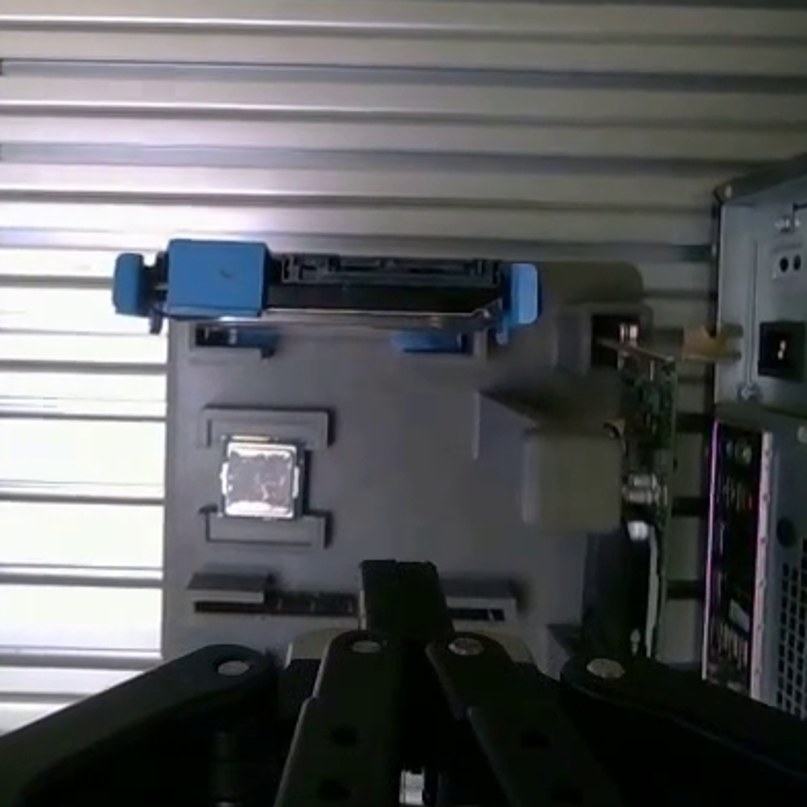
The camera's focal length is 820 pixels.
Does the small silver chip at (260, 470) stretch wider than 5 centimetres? No
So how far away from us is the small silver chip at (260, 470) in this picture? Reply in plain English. Measured from the camera, the small silver chip at (260, 470) is 35.9 centimetres away.
